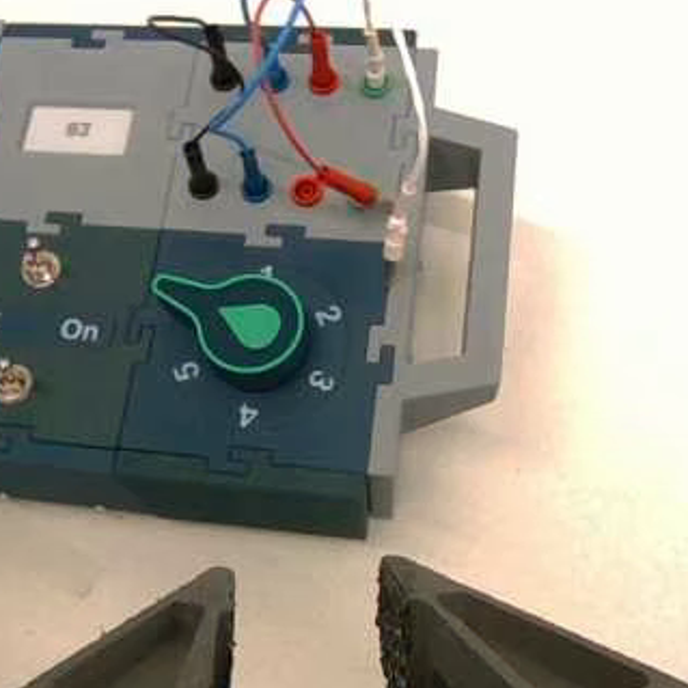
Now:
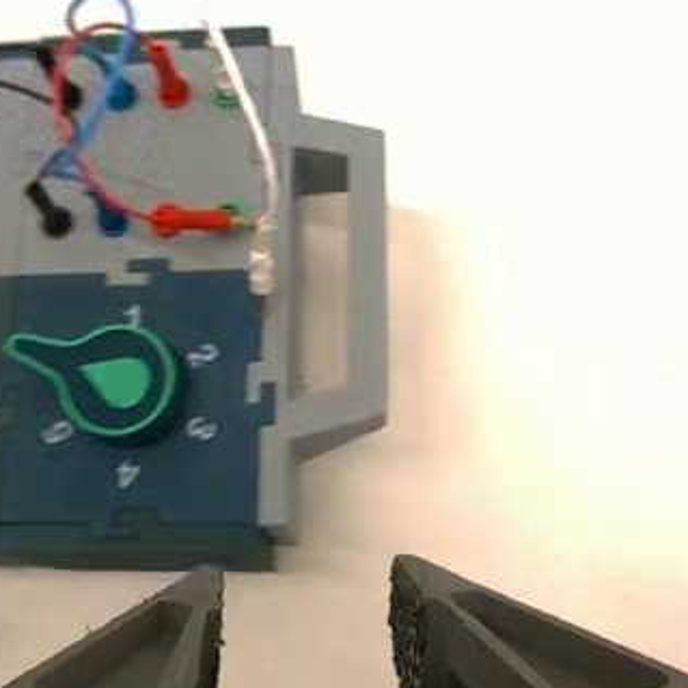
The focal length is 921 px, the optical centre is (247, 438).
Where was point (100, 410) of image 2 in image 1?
[231, 349]
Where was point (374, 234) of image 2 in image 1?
[500, 223]
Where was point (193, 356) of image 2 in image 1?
[320, 315]
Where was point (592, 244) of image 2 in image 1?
out of view
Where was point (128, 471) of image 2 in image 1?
[248, 412]
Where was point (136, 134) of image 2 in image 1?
[287, 112]
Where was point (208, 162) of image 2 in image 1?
[350, 142]
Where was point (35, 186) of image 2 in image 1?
[191, 144]
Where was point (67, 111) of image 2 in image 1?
[224, 88]
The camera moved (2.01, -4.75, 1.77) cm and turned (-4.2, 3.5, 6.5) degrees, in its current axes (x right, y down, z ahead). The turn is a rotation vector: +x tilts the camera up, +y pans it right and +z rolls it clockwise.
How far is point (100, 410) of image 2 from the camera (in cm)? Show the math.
In image 1: (231, 349)
Lens distortion: small
Without the rotation = (231, 349) rotated by (4.2, -3.5, -6.5) degrees = (160, 286)
Disparity in y = 286 − 410 = -124 px
Pixels from centre = 286 − 438 = -152 px
Depth = (focal length × move down − pixels from centre × move ahead) ÷ disparity = (921 × (-4.75) − (-152) × 1.77) ÷ (-124) = (-4374.75 − (-269.04)) ÷ (-124) = -4105.71 ÷ (-124) = 33.1 cm
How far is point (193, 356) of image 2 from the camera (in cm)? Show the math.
In image 1: (320, 315)
Lens distortion: small
Without the rotation = (320, 315) rotated by (4.2, -3.5, -6.5) degrees = (246, 242)
Disparity in y = 242 − 356 = -114 px
Pixels from centre = 242 − 438 = -196 px
Depth = (focal length × move down − pixels from centre × move ahead) ÷ disparity = (921 × (-4.75) − (-196) × 1.77) ÷ (-114) = (-4374.75 − (-346.92)) ÷ (-114) = -4027.83 ÷ (-114) = 35.3 cm
